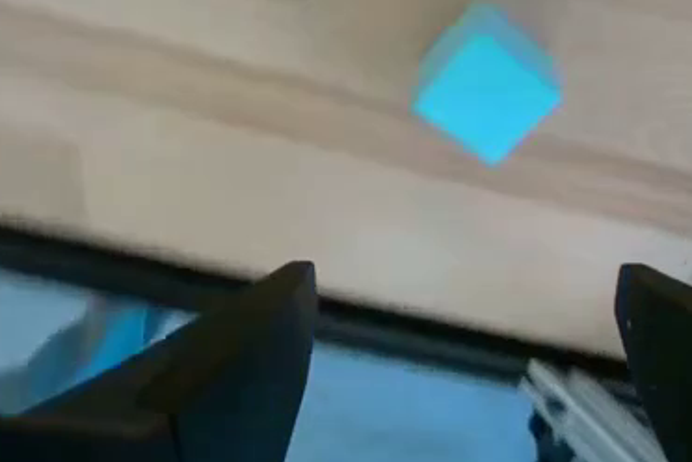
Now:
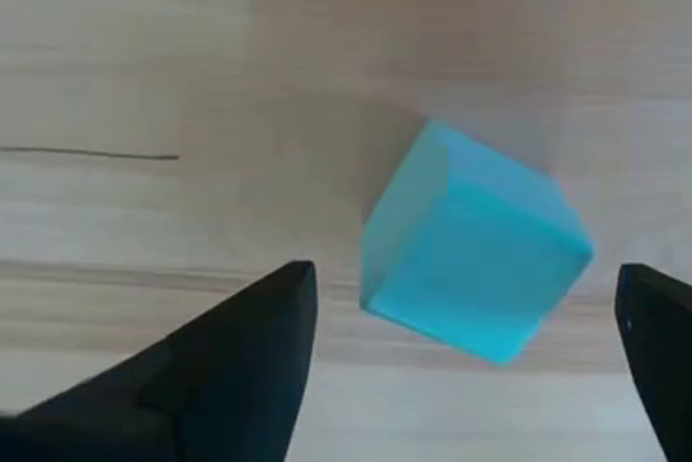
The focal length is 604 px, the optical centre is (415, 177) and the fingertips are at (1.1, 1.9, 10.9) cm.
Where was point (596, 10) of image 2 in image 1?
out of view
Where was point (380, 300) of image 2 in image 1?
[419, 105]
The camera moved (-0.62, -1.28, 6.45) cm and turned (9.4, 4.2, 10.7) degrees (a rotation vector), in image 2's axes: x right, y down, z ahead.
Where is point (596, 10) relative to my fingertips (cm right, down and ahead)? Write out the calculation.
Match in image 1: out of view, so can't triangulate
Estimated depth ~ 11.7 cm
Right of the camera = (x - centre x) * depth / focal length = (596 - 415) * 11.7 / 604 = 3.5 cm
Down from the camera = (y - centre y) * depth / focal length = (10 - 177) * 11.7 / 604 = -3.2 cm
From the fingertips = (right, down, depth) - fingertips = (3.5, -3.2, 11.7) - (1.1, 1.9, 10.9) = (2.4, -5.1, 0.8) cm
If I closed now, would that point be between the fingertips? no
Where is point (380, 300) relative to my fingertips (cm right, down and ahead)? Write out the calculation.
Match in image 1: (419, 105)
Lens distortion: small
With the camera's turn undone = (419, 105) rotated by (-9.4, -4.2, -10.7) degrees = (371, 208)
Parallax in y = 208 - 300 = -92 px
Pixels from centre = 208 - 177 = 31 px
Depth = (focal length * move down - pixels from centre * move ahead) / parallax = (604 * (-1.28) - 31 * 6.45) / (-92) = (-773.12 - 199.95) / (-92) = -973.07 / (-92) = 10.6 cm
Right of the camera = (x - centre x) * depth / focal length = (380 - 415) * 10.6 / 604 = -0.6 cm
Down from the camera = (y - centre y) * depth / focal length = (300 - 177) * 10.6 / 604 = 2.2 cm
From the fingertips = (right, down, depth) - fingertips = (-0.6, 2.2, 10.6) - (1.1, 1.9, 10.9) = (-1.7, 0.3, -0.3) cm
If I closed now, would that point be between the fingertips? yes
